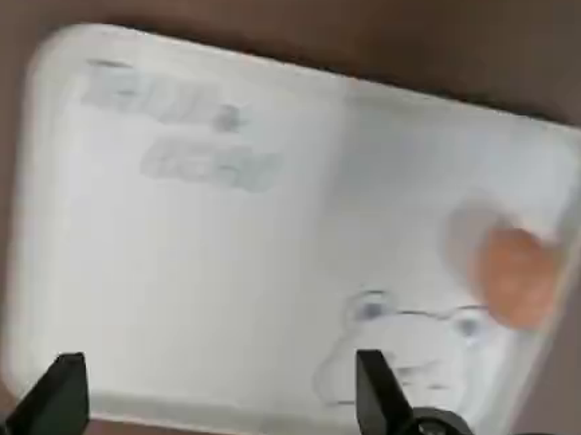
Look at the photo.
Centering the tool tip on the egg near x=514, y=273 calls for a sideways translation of 148 mm to the right.
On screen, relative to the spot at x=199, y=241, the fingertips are lower.
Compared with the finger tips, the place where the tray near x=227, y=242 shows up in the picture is higher.
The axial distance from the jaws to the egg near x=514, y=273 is 121 mm.
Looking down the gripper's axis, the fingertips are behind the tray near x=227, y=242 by 136 mm.
